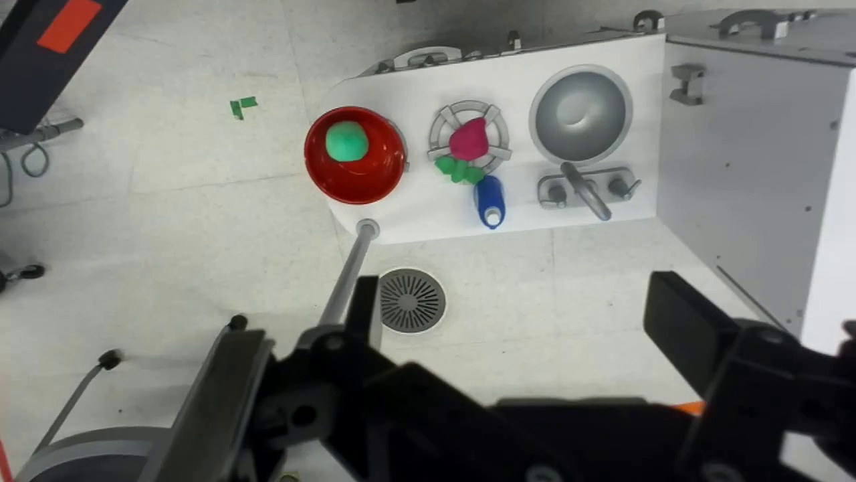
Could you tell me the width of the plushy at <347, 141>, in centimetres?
6.6 centimetres
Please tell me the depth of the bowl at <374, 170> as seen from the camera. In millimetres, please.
813 millimetres
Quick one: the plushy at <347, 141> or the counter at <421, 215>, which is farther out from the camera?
The counter
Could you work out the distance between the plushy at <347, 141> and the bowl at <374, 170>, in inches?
3.2 inches
